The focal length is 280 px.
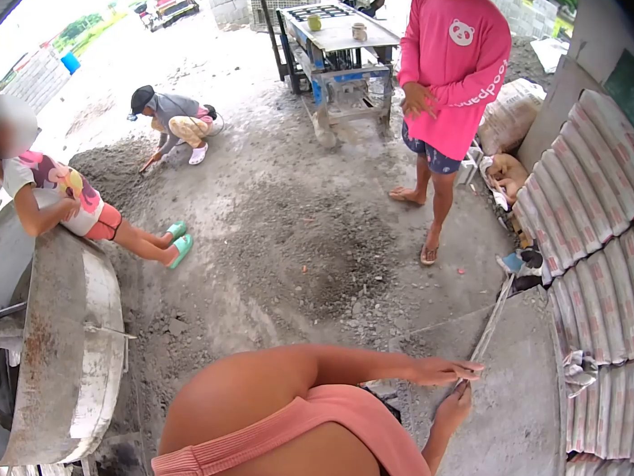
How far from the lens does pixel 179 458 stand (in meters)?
0.119

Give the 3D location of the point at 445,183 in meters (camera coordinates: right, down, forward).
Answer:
(0.578, -0.252, 1.134)

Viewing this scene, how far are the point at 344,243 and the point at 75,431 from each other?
1.570 metres

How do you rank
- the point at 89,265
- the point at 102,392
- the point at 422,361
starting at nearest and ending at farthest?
1. the point at 422,361
2. the point at 102,392
3. the point at 89,265

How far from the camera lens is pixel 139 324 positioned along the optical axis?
140.2 centimetres

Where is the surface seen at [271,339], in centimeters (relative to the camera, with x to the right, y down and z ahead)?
(-22.6, 52.4, 135.5)

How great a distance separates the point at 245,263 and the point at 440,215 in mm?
1102

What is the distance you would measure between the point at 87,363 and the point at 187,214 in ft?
4.241

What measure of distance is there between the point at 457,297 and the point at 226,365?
1.499 meters

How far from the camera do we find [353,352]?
0.428 metres

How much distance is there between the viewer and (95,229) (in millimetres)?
928

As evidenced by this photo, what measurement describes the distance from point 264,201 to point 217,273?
549 millimetres

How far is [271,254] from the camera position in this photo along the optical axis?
1519 mm

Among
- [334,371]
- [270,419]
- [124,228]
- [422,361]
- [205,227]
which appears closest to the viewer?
[270,419]

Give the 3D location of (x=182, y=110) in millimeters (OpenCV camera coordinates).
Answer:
(-946, -976, 1732)

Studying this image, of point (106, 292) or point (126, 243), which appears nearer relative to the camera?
point (106, 292)

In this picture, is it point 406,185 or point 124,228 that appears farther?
point 406,185

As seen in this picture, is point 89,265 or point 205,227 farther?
point 205,227

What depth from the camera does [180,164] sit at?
80.74 inches

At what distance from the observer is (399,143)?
186.6cm

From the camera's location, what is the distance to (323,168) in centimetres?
183.0

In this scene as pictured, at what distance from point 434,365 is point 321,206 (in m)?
1.314

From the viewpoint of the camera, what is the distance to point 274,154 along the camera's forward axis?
76.90 inches
